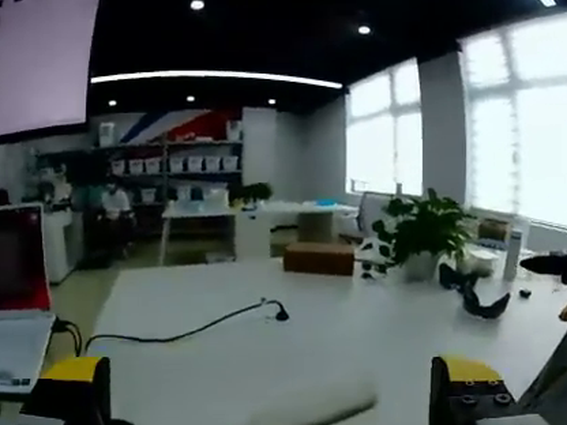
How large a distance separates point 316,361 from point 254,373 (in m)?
0.142

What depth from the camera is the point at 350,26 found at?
3.088m

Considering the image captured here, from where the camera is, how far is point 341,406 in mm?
409

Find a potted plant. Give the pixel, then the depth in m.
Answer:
(421, 234), 1.052 m

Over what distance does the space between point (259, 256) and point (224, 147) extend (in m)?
3.273

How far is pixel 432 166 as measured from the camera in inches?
115.85

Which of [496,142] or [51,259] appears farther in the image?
[51,259]

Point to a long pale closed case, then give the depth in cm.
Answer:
[312, 410], 40.4 cm

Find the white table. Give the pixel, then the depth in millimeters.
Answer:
(210, 368), 534 millimeters

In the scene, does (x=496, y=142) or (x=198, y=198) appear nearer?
(x=496, y=142)

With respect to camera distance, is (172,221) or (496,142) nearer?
(496,142)

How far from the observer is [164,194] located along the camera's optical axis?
219.04 inches

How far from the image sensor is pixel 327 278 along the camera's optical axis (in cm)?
112.1

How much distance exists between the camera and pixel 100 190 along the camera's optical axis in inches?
149.25

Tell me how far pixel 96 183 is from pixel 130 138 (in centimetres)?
198.2

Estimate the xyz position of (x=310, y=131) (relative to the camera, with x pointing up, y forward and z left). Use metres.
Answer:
(1.774, 6.130, -0.577)

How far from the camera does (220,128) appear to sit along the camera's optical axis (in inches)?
233.61

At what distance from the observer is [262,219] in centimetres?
334.8

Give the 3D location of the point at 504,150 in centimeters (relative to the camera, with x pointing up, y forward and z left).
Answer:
(61.2, 206.1, -205.6)

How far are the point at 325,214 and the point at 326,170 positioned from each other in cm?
191.2
